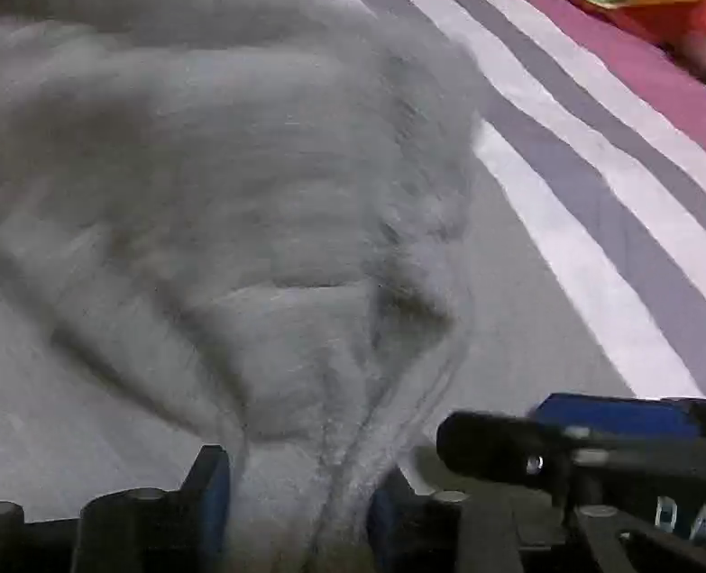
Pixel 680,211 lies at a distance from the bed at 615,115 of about 0.12 metres.
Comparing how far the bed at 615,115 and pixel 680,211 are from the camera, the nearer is pixel 680,211.
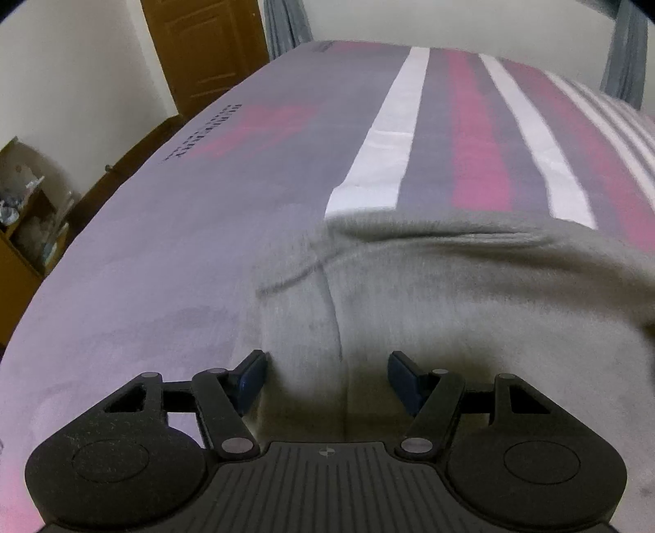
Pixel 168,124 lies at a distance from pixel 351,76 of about 2.11 metres.
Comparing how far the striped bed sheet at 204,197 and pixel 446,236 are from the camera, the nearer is pixel 446,236.
